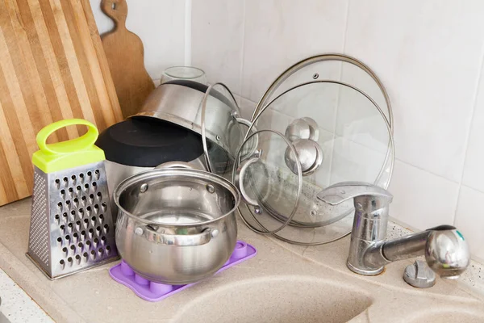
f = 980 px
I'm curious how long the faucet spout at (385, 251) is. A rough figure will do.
0.2 m
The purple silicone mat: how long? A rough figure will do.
0.2 m
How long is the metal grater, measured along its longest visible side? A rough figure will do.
0.2 m
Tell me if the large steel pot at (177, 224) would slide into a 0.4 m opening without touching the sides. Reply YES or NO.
YES
